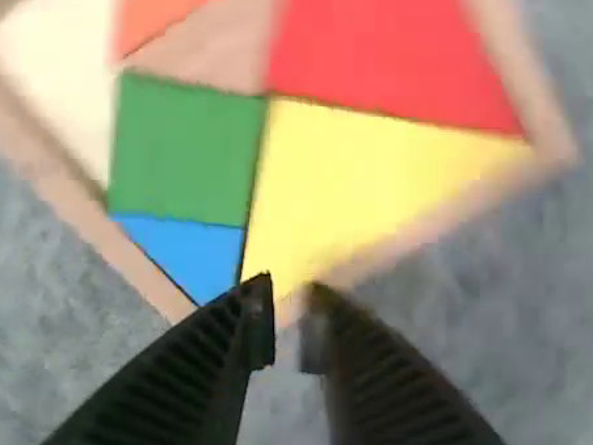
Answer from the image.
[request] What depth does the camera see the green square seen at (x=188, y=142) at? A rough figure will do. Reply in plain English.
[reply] Around 148 millimetres.
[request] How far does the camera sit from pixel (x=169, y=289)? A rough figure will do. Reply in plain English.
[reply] 170 millimetres from the camera.
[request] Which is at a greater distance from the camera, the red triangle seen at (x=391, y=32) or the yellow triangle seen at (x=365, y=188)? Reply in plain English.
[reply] The farther one is the yellow triangle.
